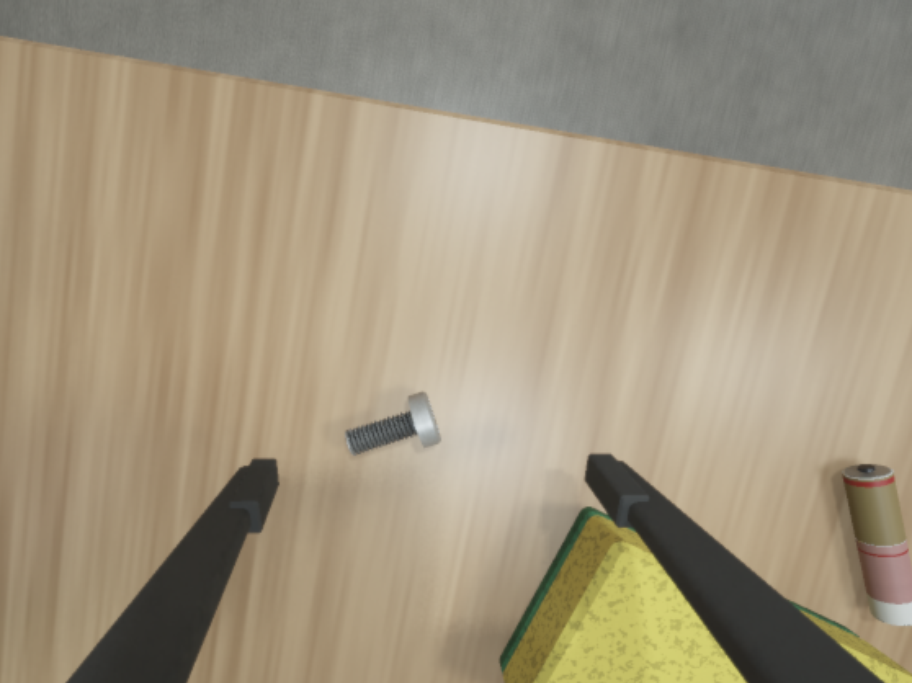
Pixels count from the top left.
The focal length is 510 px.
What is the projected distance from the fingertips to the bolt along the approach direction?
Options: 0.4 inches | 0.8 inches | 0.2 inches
0.8 inches

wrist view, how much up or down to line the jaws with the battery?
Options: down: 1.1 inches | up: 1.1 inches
down: 1.1 inches

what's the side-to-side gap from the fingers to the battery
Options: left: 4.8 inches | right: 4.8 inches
right: 4.8 inches

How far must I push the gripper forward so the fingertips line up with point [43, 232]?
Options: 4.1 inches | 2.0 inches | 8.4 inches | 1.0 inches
2.0 inches

